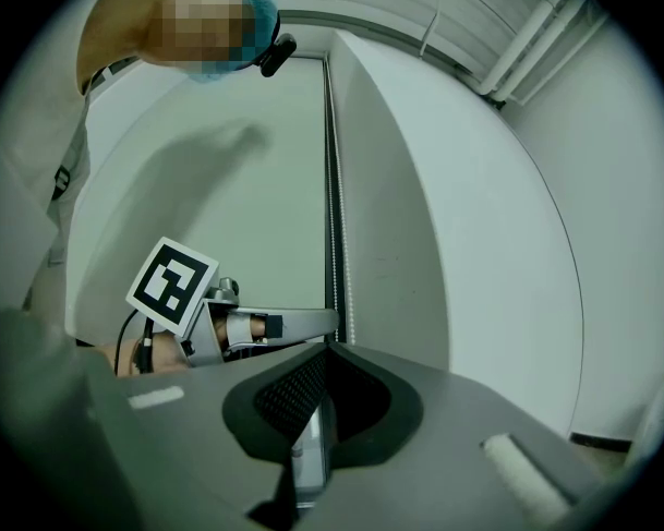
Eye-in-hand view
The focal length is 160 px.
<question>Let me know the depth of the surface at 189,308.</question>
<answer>Roughly 3.9in</answer>
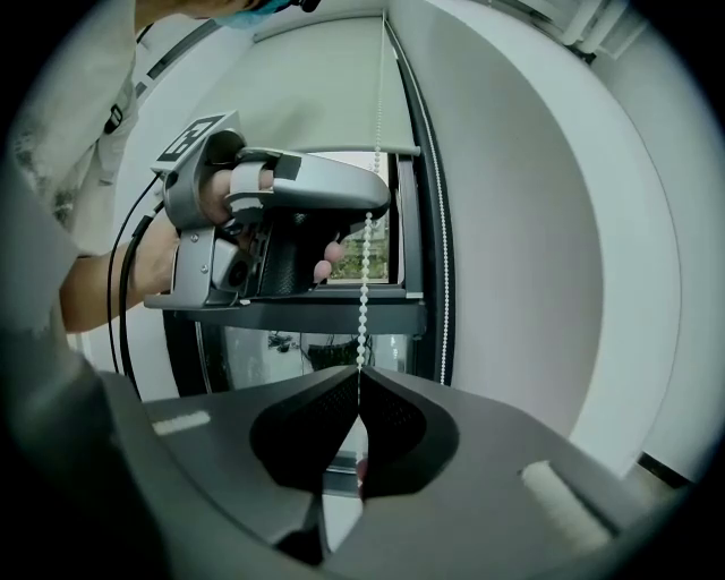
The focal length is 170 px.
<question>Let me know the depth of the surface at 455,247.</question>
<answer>Roughly 10.6in</answer>
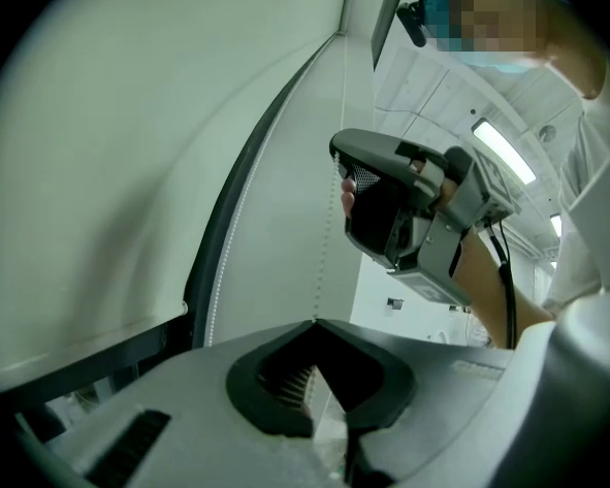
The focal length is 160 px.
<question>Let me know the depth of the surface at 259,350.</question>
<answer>Roughly 2.6in</answer>
